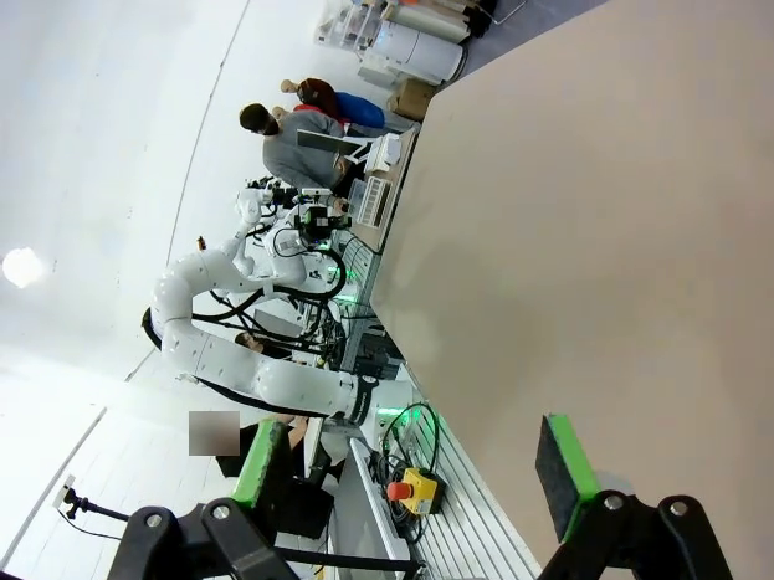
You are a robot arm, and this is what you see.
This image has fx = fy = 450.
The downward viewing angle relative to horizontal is 15 degrees.
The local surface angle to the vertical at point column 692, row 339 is 90 degrees.
